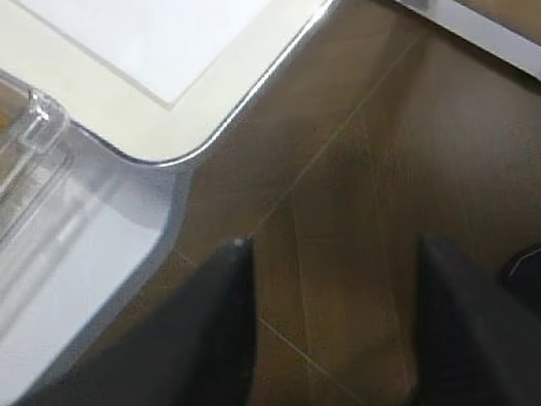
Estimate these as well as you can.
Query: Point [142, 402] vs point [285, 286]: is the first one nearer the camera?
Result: yes
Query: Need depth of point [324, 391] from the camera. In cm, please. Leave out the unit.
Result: 109.3
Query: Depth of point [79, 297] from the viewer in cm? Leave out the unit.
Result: 30.1
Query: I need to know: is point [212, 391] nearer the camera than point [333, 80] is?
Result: yes
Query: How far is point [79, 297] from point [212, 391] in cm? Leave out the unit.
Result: 22.4
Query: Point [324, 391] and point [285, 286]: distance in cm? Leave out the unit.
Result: 18.2
